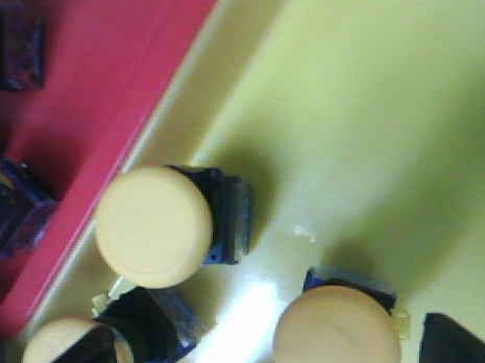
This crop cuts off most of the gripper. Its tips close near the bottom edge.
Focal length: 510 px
To get the tool pointing straight at the red tray at (x=119, y=38), which way do I go and by how much? -> Left by 7.0 cm; up by 6.6 cm
To get the tool pointing straight at the yellow tray at (x=409, y=124), which way do I go and by how much? -> Right by 5.7 cm; up by 3.2 cm
What side-to-side motion aligns the claw with the yellow button at (x=337, y=354)? -> Right by 2.0 cm
Would the hand remain short of the red tray at (x=119, y=38) following a 12 cm forward move along its axis? -> Yes
what's the forward distance to the yellow button at (x=337, y=354) from the fingertips along the gripper's axis -> 4.2 cm
